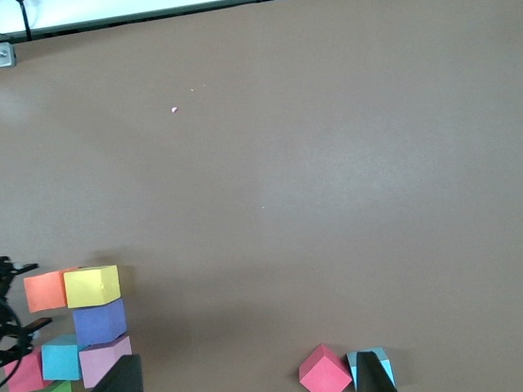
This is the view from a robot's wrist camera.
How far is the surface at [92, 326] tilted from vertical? approximately 89 deg
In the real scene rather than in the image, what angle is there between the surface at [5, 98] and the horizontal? approximately 0 deg
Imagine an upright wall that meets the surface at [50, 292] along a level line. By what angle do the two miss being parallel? approximately 87 deg
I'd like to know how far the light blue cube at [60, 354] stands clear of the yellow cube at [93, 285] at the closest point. approximately 6.1 centimetres
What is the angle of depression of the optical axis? approximately 84 deg
